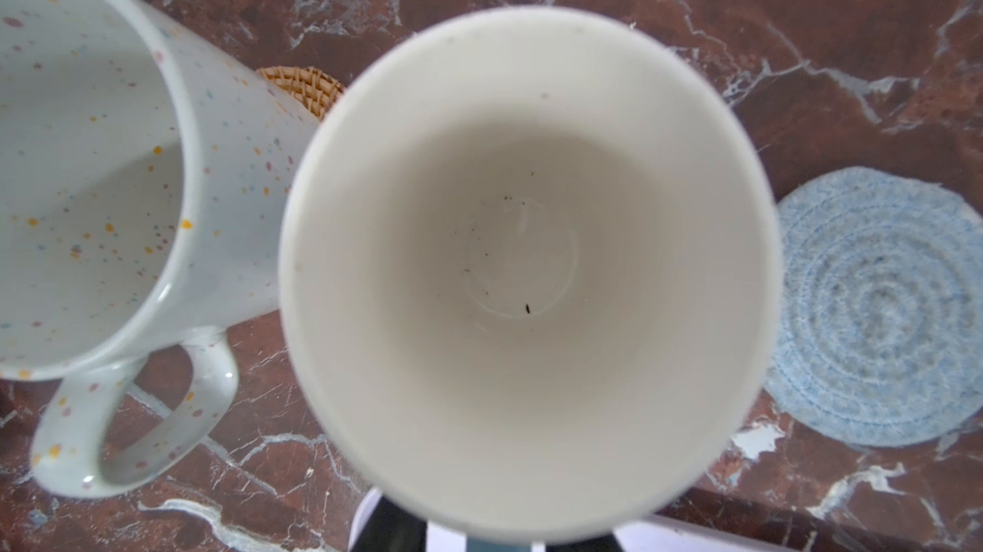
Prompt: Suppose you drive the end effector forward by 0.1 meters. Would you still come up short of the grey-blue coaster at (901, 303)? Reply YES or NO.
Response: NO

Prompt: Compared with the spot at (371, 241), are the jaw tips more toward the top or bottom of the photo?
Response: bottom

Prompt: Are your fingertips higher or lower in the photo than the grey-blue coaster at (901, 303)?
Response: lower

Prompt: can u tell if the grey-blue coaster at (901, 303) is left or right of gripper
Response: right

